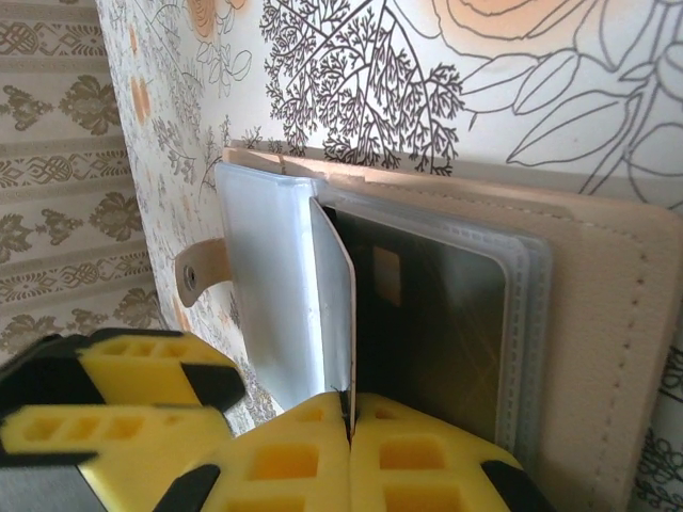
Is the open card holder at column 597, row 352 or is pixel column 275, row 94 the farther one from the camera?

pixel column 275, row 94

Let me know the depth of pixel column 225, row 195. [mm] Just the number.

162

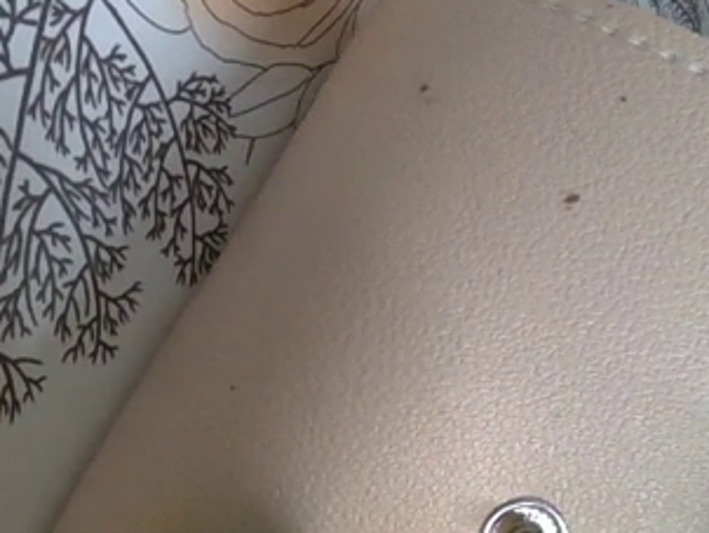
Let me know the depth of pixel column 677, row 36. [mm] Just the number.

94

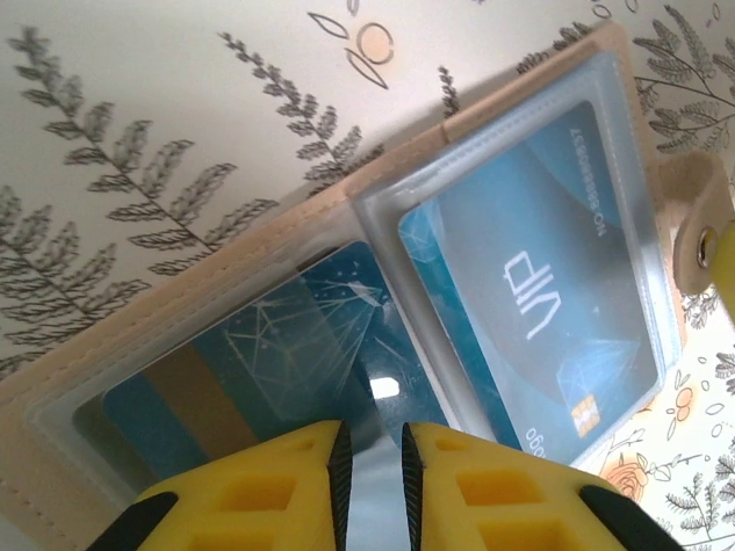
Let me know the depth of the card holder at column 377, row 276. [mm] Just the number.

88

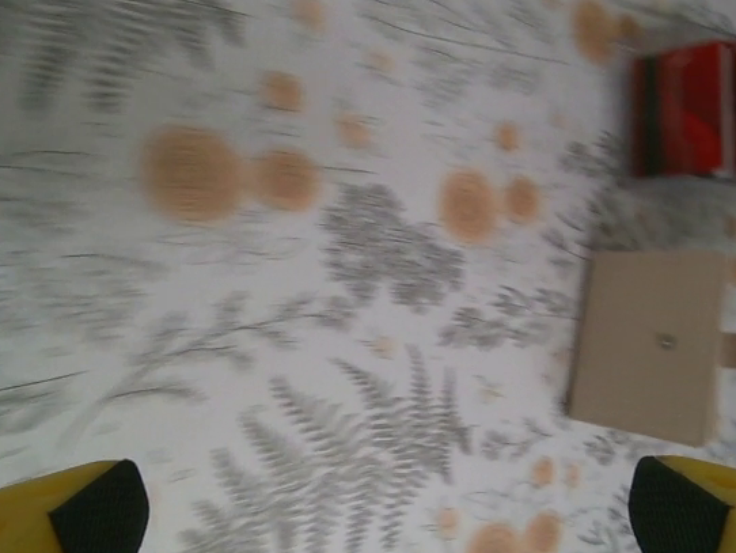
Let me know the depth of pixel column 575, row 497. [mm] Just the number.

323

